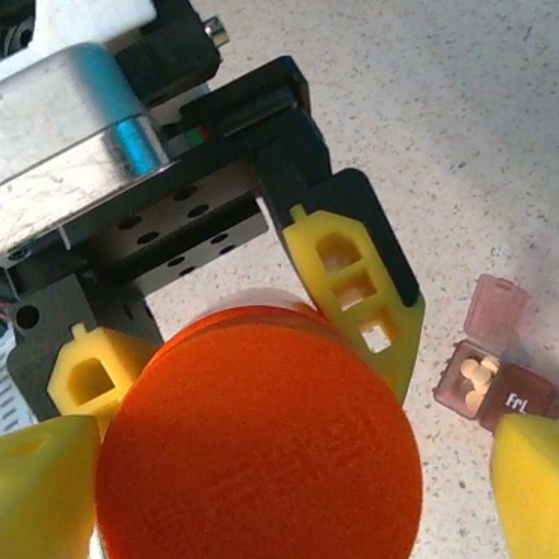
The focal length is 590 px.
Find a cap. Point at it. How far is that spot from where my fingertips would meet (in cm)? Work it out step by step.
Where the fingertips would meet: pixel (298, 444), depth: about 9.3 cm
Cap: pixel (257, 461), depth: about 8.6 cm
Ahead = object depth - fingertip depth = 8.6 - 9.3 = -0.7 cm
Right of the fingertips: about -0.6 cm
Down from the fingertips: about 0.0 cm
Straight-line distance = sqrt(ahead^2 + right^2 + down^2) = sqrt((-0.7)^2 + (-0.6)^2 + 0.0^2) = 0.9 cm
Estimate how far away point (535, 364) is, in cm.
33.3
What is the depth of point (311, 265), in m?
0.15
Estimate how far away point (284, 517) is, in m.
0.09
